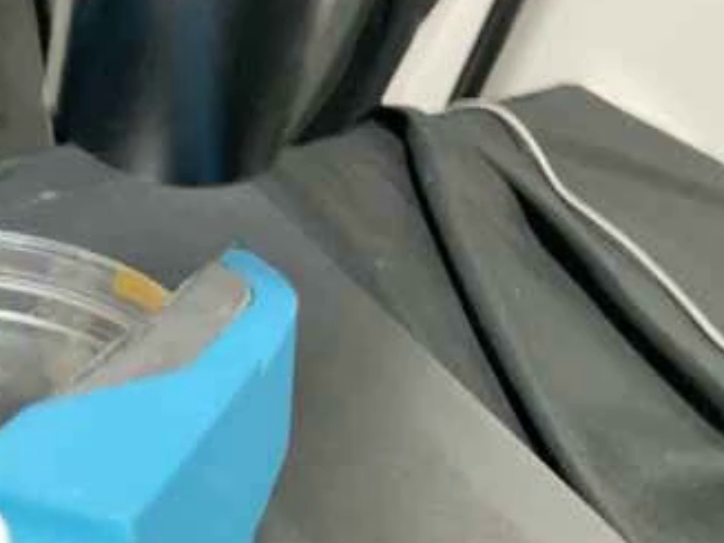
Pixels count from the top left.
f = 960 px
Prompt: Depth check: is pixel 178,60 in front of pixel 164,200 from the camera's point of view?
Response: yes

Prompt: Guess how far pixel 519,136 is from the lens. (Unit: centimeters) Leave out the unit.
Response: 78.9

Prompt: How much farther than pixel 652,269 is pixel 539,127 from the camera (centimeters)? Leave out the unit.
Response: 14.0

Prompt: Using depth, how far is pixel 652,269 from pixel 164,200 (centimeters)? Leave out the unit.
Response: 47.4

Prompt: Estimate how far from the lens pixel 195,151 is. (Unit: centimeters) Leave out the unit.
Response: 16.0

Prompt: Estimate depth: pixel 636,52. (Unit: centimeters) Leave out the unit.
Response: 89.1

